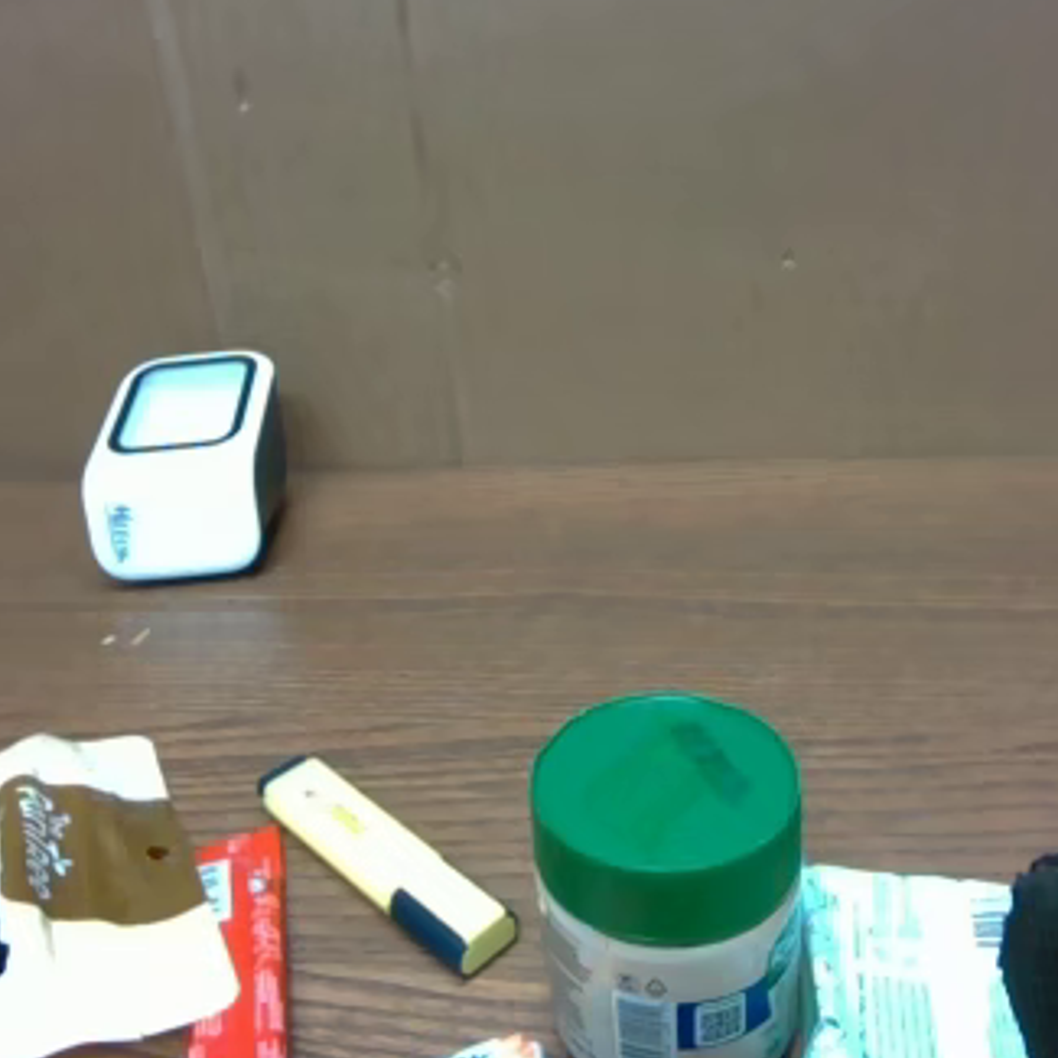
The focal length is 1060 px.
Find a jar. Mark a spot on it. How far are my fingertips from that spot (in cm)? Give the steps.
Where the fingertips would meet: at (502, 904), depth ≈ 9.5 cm
Jar: at (662, 782), depth ≈ 25.1 cm
Ahead = object depth − fingertip depth = 25.1 − 9.5 = 15.6 cm
Right of the fingertips ≈ 3.8 cm
Down from the fingertips ≈ 2.8 cm
Straight-line distance = √(ahead² + right² + down²) = √(15.6² + 3.8² + 2.8²) = 16.3 cm
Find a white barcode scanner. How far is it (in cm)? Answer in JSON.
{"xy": [183, 467], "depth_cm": 53.2}
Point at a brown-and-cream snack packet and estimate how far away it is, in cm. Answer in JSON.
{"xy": [63, 812], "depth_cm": 35.3}
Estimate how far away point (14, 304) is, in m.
0.674
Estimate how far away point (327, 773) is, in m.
0.377
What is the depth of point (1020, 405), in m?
0.576
